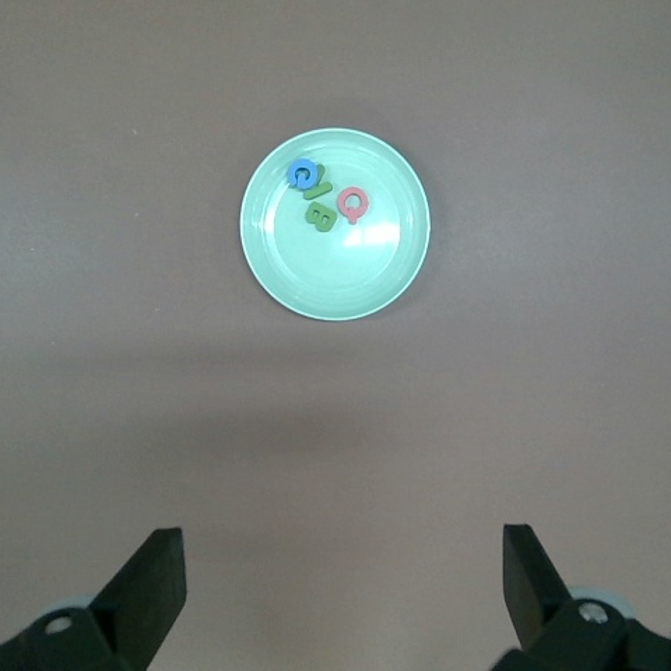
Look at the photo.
Q: For the green plate at (340, 273), what's the left/right correction for the gripper? In centimetres, please. Roughly is fine.
A: 3cm to the left
Q: How far to go forward till I'm level with the green plate at (340, 273)? In centimetres, please. Roughly is fine.
A: ~44cm
Q: The green plate at (340, 273) relative to the end effector axis, up/down, as seen from the wrist camera? In centimetres, please. Roughly is fine.
A: 8cm up
